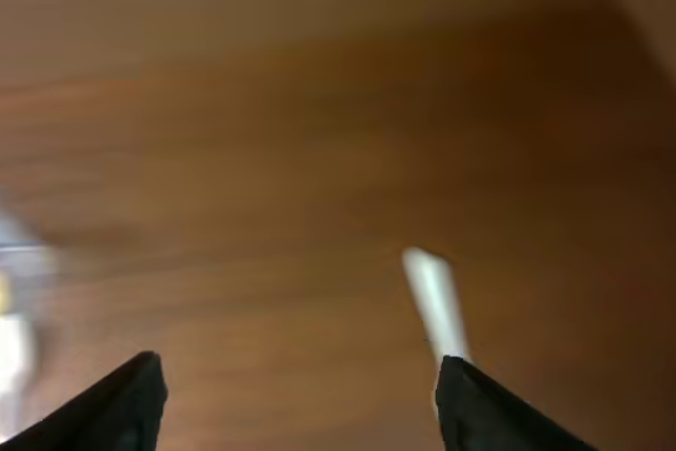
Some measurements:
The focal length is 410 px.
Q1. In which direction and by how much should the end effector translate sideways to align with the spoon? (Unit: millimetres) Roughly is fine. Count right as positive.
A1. 116

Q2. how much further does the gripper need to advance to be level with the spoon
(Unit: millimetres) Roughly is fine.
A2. 220

